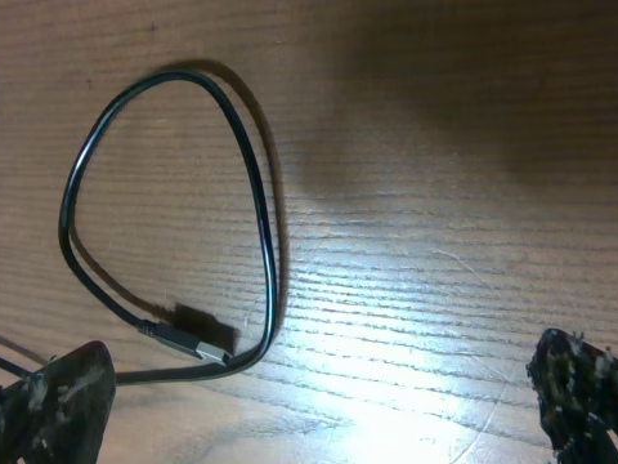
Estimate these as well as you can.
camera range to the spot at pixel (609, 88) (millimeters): 126
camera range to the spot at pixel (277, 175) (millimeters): 161
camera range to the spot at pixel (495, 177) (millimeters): 140
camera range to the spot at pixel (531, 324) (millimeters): 146
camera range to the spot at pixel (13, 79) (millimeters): 186
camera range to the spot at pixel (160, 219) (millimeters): 180
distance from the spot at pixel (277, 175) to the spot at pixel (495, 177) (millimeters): 78
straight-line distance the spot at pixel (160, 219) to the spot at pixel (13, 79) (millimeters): 94
